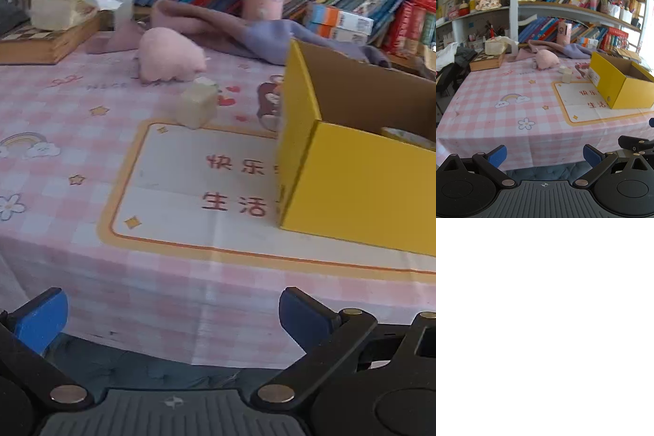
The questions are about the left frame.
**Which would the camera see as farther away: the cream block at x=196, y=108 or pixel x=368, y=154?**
The cream block at x=196, y=108.

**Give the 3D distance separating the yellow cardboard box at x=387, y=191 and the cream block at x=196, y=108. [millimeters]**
239 mm.

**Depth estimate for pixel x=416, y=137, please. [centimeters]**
40.3 cm.

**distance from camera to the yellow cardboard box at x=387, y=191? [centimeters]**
27.9 cm.

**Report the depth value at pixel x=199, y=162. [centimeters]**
38.3 cm.

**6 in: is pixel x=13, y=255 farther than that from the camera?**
Yes.

